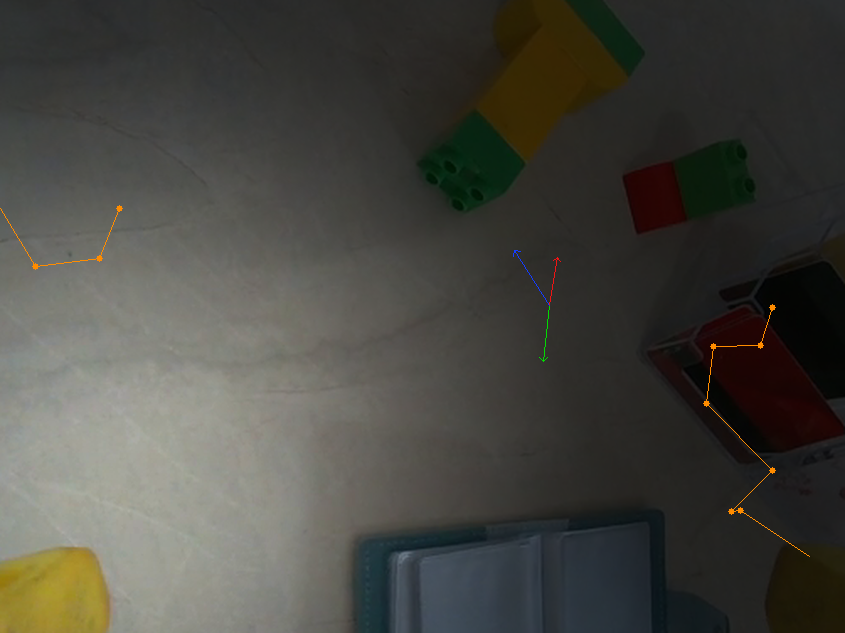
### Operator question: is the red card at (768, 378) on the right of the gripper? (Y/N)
Y

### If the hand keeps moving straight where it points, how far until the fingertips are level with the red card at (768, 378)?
~20.8 cm

